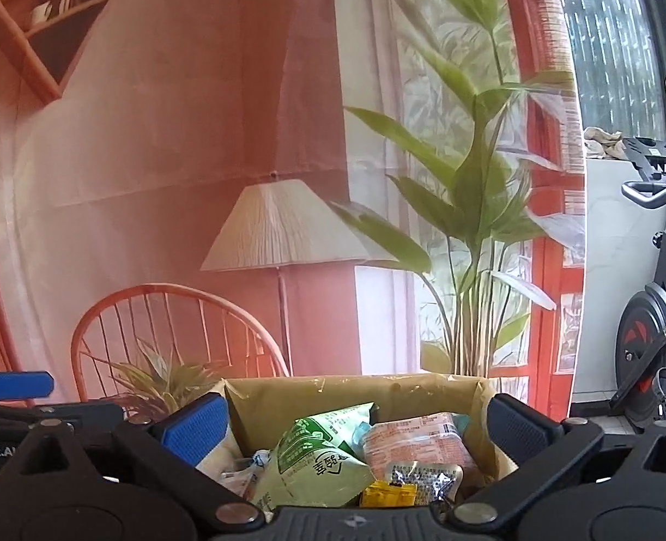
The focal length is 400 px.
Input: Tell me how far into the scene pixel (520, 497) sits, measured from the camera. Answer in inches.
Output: 2.2 inches
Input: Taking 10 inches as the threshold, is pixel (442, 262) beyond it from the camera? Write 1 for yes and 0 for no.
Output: 1
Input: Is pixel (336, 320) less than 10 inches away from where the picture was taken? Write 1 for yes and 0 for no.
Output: 0
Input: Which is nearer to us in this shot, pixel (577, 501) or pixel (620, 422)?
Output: Pixel (577, 501)
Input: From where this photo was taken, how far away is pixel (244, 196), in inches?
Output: 21.7 inches
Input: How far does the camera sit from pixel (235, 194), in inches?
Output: 21.7 inches
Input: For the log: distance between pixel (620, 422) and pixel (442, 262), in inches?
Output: 47.3 inches
